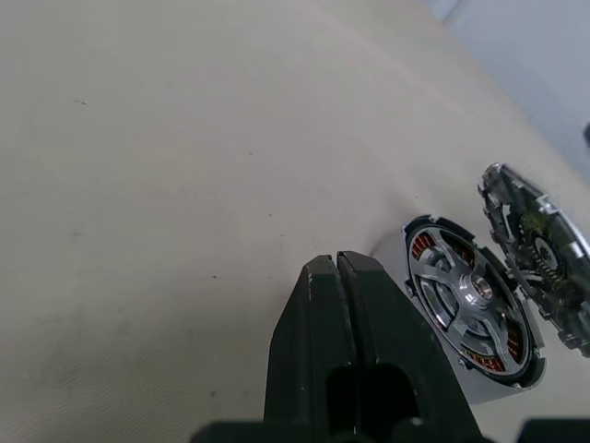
**Question:** Q: distance between the spot at pixel (290, 333) and the spot at pixel (433, 224), in m?
**Answer:** 0.155

**Question:** Q: distance between the spot at pixel (108, 297) and the spot at pixel (531, 286), in m?
**Answer:** 0.183

**Question:** Q: distance between the spot at pixel (452, 386) and the spot at pixel (456, 402), in m?
**Answer:** 0.003

